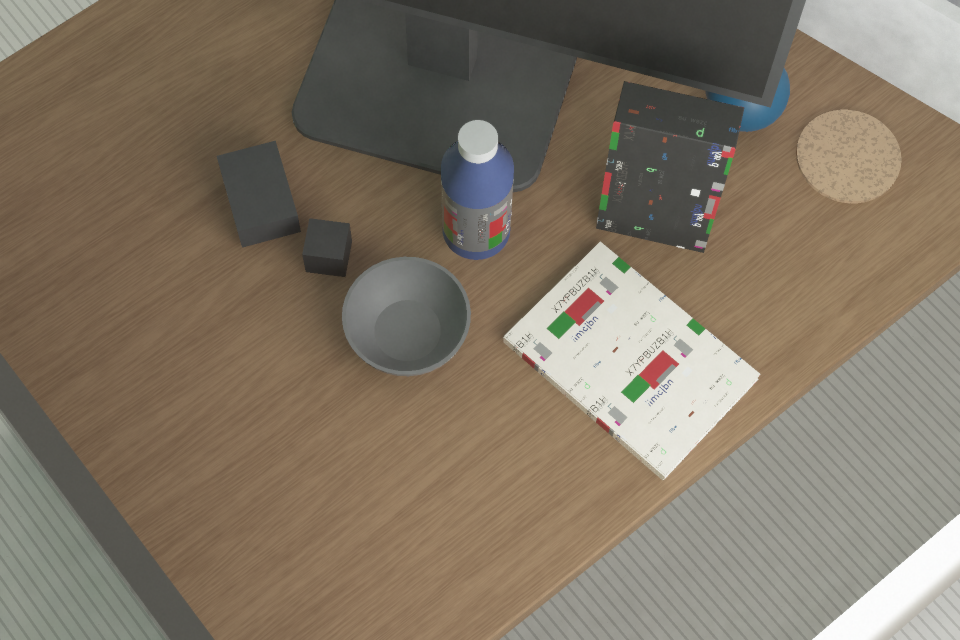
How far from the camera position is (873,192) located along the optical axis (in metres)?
1.41

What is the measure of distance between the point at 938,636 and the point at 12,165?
116.6 cm

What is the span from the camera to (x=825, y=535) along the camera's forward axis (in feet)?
6.47

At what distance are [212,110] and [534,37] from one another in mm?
297

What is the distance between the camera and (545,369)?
133.2 centimetres

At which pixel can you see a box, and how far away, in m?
(667,165), 1.272 m

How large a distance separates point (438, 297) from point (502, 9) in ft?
0.77

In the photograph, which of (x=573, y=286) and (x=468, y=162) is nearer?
(x=468, y=162)

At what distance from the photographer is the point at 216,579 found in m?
1.27

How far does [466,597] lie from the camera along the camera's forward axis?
1270 millimetres

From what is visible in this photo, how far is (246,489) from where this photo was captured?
4.271ft

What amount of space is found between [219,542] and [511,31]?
1.519ft

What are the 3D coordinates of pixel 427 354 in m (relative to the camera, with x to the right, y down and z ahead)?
(-0.042, 0.028, 1.344)

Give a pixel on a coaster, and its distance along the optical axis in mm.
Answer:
(848, 156), 1421 mm

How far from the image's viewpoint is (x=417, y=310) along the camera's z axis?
1.36m

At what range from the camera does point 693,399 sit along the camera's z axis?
1.32 metres

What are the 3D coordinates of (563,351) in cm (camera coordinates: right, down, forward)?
(6.7, 2.5, 133.8)

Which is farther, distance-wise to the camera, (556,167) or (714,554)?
(714,554)

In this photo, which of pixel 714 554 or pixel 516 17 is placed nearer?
pixel 516 17
